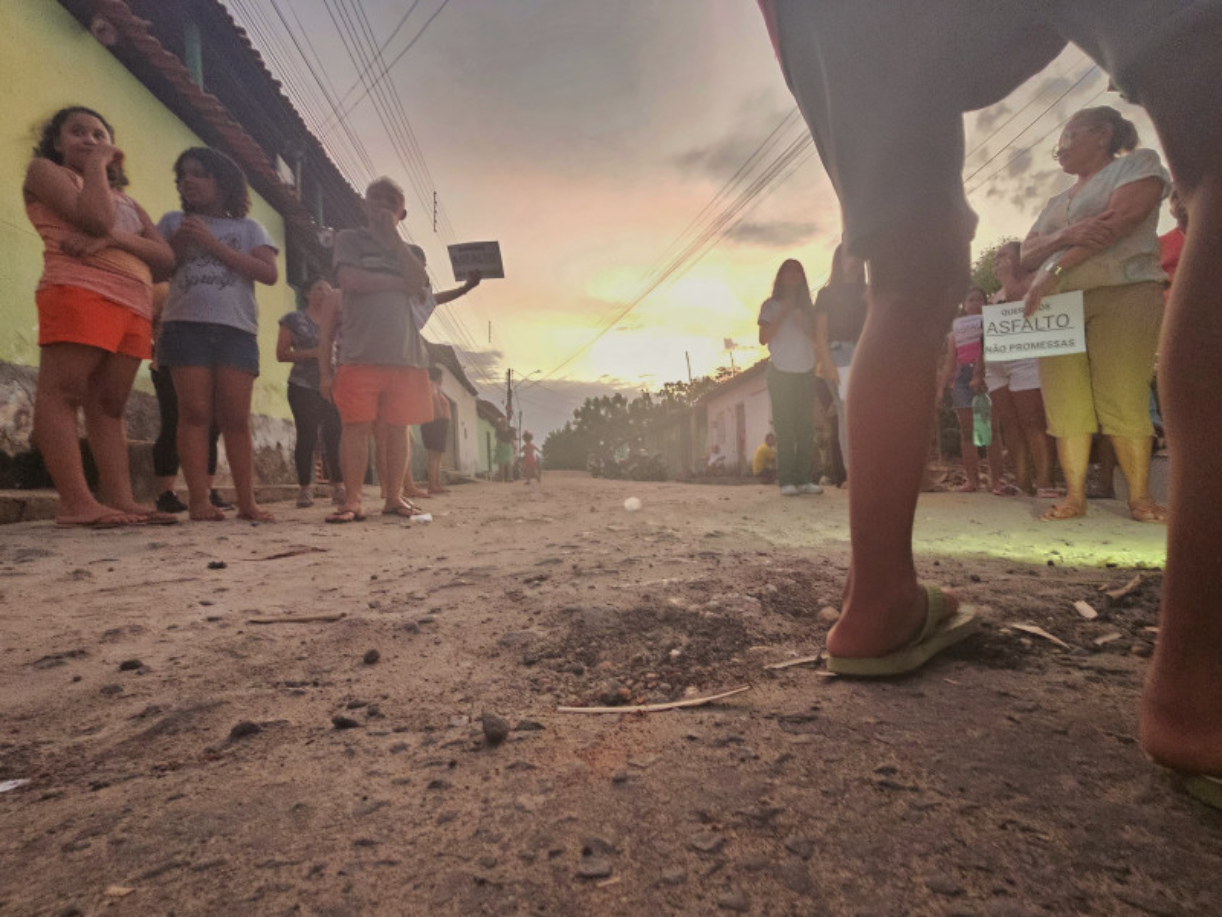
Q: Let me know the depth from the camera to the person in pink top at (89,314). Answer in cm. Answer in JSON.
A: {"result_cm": 270.4}
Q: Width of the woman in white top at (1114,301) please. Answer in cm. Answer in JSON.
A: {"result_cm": 48.4}
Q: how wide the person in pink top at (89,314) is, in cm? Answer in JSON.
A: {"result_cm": 40.5}
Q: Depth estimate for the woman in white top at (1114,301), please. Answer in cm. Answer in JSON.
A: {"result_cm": 271.9}
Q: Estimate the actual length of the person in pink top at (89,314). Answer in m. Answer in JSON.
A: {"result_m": 1.531}
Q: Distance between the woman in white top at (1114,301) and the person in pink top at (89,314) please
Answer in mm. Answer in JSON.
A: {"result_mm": 3727}
